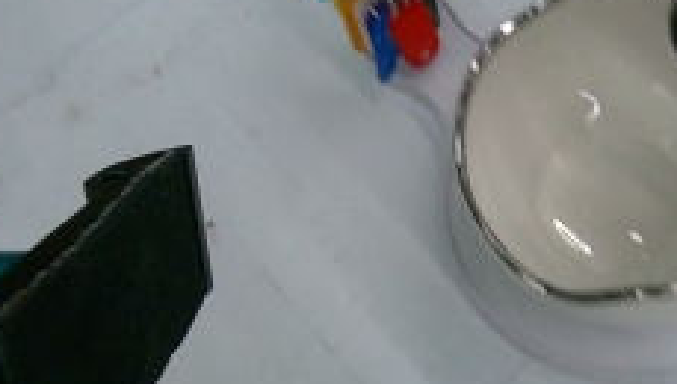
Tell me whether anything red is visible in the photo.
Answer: Yes, there is a small red object near the top.
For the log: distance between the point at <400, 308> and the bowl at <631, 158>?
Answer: Somewhere around 13.0 cm.
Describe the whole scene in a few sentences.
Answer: A shiny, pale bowl-like container with a silvery rim sits on a whitish surface at the right, partly cut off by the edge of the photo. At the top is a small cluster of colourful objects, including red, blue and yellow ones. A dark gripper finger reaches in from the lower left.
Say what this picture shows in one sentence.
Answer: The picture shows a whitish surface with a pale, silver-rimmed container, a few small colourful items and a dark gripper finger.
